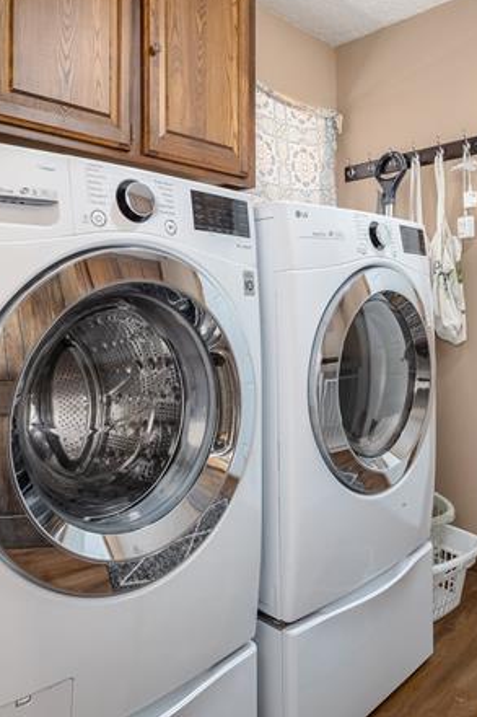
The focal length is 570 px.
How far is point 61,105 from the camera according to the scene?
1.31 meters

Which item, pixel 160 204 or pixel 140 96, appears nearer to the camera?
pixel 160 204

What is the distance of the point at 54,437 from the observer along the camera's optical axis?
1.18m

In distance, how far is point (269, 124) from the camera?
8.06 feet

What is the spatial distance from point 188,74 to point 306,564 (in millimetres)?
1364

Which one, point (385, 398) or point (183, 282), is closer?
point (183, 282)

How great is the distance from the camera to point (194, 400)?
4.05ft

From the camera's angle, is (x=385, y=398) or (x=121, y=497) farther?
(x=385, y=398)

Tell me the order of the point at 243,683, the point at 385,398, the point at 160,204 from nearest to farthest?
the point at 160,204 < the point at 243,683 < the point at 385,398

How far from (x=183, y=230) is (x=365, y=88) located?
2079mm

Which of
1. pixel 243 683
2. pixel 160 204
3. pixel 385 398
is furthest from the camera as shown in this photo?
pixel 385 398

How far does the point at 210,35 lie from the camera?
5.42 feet

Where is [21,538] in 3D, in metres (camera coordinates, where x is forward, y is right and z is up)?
(0.92, -0.34, -0.27)

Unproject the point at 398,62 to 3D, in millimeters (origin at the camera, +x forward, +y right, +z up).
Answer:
(2593, 759, 1409)

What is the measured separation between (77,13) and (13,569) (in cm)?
124

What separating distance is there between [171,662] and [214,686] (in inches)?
6.4

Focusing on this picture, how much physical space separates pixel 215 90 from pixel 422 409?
3.81 feet

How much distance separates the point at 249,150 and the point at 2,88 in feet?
2.80

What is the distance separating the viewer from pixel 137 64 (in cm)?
148

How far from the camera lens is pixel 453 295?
2.42 m

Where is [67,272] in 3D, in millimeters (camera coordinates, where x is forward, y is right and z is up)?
(925, -284, 144)

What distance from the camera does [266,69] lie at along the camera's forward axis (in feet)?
8.05

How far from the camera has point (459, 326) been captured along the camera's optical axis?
243 centimetres
